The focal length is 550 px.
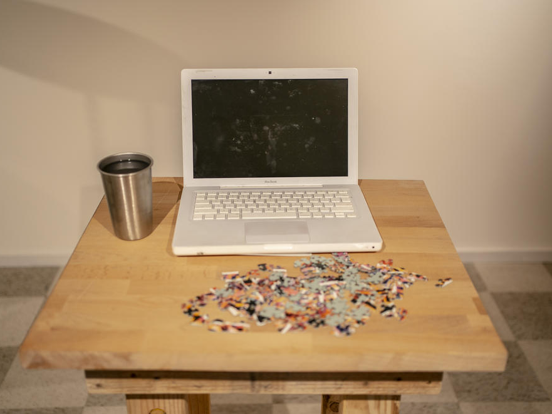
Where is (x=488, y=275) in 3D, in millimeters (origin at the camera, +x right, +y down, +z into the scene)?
(838, 272, 2181)

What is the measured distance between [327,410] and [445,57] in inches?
45.1

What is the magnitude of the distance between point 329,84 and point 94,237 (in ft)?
2.18

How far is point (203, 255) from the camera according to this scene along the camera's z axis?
46.5 inches

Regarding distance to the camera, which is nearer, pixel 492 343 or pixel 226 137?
pixel 492 343

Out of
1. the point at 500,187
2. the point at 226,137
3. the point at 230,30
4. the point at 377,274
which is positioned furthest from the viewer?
the point at 500,187

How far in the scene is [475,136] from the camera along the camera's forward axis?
76.3 inches

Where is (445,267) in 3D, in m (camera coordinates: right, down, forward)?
(0.35, 0.13, 1.15)

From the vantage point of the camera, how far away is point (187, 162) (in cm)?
136

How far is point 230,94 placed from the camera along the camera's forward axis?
1.35 metres

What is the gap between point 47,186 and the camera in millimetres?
2003

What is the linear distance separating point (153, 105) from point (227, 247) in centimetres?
84

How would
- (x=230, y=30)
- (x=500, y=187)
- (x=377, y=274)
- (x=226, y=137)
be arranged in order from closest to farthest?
(x=377, y=274)
(x=226, y=137)
(x=230, y=30)
(x=500, y=187)

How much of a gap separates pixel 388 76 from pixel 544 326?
1039 millimetres

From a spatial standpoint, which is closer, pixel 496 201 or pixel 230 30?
pixel 230 30

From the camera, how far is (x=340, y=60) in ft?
5.80

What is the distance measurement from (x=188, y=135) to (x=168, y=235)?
0.85 feet

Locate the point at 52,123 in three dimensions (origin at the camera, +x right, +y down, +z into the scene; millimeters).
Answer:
(-762, -285, 1879)

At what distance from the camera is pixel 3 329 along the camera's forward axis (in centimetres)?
192

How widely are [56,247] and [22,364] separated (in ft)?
4.15

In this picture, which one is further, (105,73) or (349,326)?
(105,73)

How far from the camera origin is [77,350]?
0.93m

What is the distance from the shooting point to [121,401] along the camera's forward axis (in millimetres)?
1688
